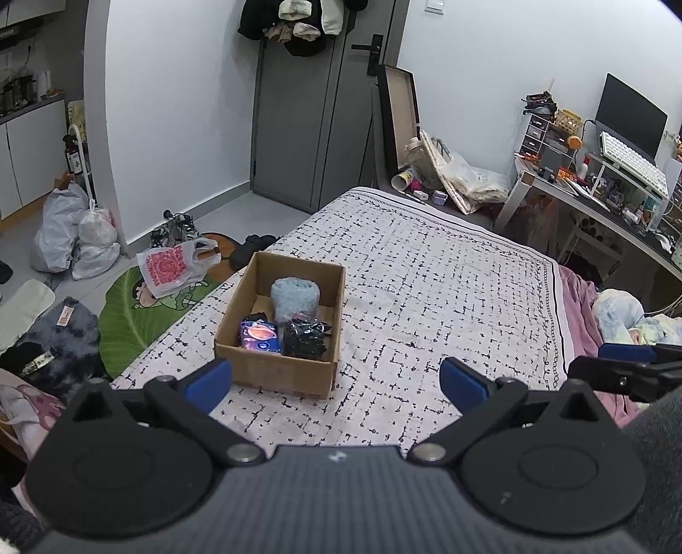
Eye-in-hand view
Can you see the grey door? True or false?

true

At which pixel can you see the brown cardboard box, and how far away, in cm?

<273, 367>, 38.2 cm

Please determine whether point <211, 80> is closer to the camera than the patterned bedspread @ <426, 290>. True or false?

false

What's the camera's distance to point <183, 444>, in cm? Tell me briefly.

Close to 5.7 cm.

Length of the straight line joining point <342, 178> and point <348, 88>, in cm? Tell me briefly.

About 47.8 cm, straight-line.

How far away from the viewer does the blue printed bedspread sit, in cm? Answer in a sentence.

I can't see the blue printed bedspread here.

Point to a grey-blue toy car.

I can't tell, because I don't see any grey-blue toy car.

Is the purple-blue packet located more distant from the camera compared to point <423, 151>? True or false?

false

